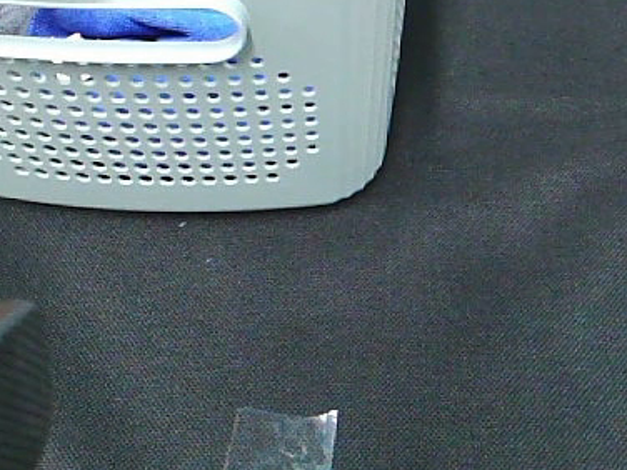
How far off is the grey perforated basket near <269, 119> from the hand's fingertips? 9.9 inches
